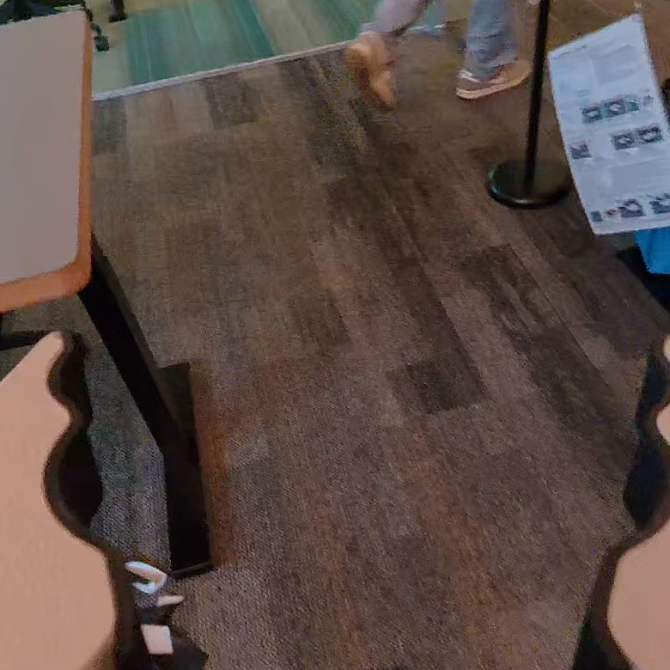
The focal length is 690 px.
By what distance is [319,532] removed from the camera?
1.331 m

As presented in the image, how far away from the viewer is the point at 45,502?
0.289ft

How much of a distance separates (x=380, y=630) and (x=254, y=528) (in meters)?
0.330

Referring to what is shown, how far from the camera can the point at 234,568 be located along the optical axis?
51.17 inches

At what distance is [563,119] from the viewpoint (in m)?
1.658

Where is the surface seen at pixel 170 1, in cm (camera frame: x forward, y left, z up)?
(359.2, 78.7, 160.7)

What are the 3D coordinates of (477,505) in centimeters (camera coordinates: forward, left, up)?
(132.9, -28.5, -34.2)

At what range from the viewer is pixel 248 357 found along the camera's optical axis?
1.712 m

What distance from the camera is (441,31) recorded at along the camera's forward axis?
2.951 meters

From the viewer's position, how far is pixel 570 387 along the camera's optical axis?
151.6 cm

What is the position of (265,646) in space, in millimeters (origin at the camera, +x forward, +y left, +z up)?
(1178, 118, -551)

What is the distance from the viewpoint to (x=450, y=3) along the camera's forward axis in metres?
3.192

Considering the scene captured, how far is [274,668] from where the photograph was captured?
114.9 cm
